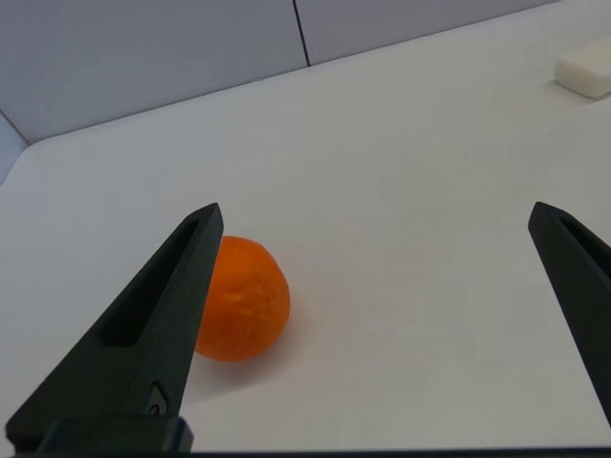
Out of the orange at (244,299) and the surface at (159,359), the one further from the camera is the orange at (244,299).
From the camera, the surface at (209,115) is more distant than the surface at (526,134) by 18.2 cm.
The range from the camera to the surface at (502,315) is 25.6 cm.
The estimated distance from the orange at (244,299) to the surface at (502,315) is 16.4 cm.
Depth comparison of the surface at (492,105) and the surface at (349,429): the farther is the surface at (492,105).
Looking through the camera, the surface at (83,247) is about 41.8 cm away.
The actual distance between the surface at (349,429) and the surface at (159,359) is close to 18.6 cm.
